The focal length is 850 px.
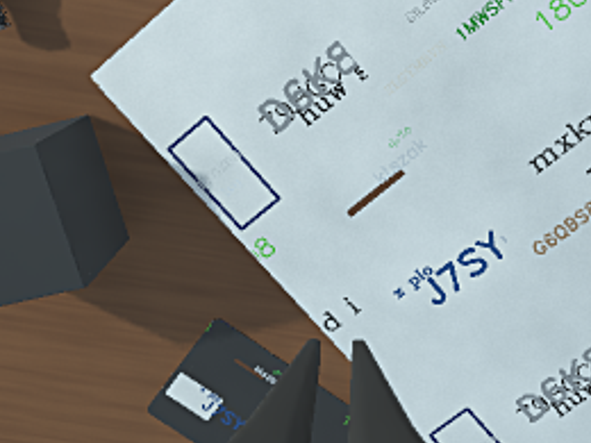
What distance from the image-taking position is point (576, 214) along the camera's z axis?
30.9 centimetres

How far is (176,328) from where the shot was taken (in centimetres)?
35.8

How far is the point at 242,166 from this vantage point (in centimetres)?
31.6

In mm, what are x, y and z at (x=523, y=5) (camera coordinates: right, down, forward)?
(79, -75, 288)

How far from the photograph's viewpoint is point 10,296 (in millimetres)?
303

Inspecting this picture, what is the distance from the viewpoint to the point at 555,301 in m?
0.320

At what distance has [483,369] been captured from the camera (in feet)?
1.088

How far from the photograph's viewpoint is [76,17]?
1.059 ft

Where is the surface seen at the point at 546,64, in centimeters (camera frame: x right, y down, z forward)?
(8.9, -5.5, 29.3)

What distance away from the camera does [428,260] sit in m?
0.320

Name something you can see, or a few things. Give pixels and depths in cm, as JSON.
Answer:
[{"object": "cube", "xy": [12, 216], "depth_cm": 29.4}, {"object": "book", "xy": [478, 153], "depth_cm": 30.6}, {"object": "card", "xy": [230, 394], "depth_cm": 36.4}]
